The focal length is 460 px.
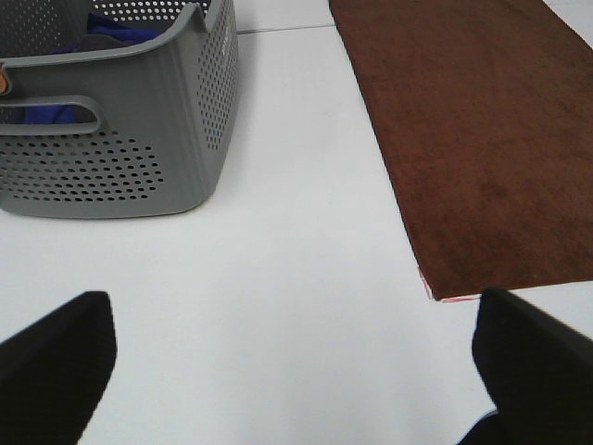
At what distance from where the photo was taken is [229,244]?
1.448 ft

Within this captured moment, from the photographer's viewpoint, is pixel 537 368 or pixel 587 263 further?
pixel 587 263

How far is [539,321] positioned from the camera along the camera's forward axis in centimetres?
9.9

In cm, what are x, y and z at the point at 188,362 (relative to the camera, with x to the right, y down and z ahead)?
(-8.5, 12.8, 36.9)

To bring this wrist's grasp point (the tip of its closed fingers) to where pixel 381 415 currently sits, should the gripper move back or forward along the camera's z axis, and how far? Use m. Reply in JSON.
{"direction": "forward", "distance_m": 0.217}

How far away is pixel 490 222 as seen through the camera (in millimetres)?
447

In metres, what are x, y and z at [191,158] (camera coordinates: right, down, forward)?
(-0.094, -0.039, 0.417)

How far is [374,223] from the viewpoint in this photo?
452mm

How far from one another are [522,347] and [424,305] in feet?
1.001

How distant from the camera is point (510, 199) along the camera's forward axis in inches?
18.33

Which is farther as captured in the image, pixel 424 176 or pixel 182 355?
pixel 424 176

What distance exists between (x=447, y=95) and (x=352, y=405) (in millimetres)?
400

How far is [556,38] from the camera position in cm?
65.2

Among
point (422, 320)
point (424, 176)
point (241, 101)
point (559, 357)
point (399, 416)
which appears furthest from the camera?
point (241, 101)

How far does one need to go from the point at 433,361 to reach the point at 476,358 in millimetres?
263

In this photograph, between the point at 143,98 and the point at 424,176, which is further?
the point at 424,176

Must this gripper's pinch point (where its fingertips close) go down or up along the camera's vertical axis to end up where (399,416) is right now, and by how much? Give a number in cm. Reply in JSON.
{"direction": "down", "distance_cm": 12.5}

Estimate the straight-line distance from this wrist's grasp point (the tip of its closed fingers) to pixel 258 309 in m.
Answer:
0.284

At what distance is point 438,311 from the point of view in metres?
0.390

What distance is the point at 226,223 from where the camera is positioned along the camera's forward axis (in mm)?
458

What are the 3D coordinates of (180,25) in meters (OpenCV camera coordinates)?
(-0.084, -0.129, 0.336)

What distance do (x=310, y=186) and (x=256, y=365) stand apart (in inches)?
7.73

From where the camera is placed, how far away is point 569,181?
1.573 feet

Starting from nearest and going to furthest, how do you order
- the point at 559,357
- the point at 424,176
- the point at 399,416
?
the point at 559,357 < the point at 399,416 < the point at 424,176

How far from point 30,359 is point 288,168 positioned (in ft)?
1.406

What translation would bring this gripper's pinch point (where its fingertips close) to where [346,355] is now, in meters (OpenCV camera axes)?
(0.041, 0.091, 0.246)

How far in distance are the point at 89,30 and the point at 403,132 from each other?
1.461 feet
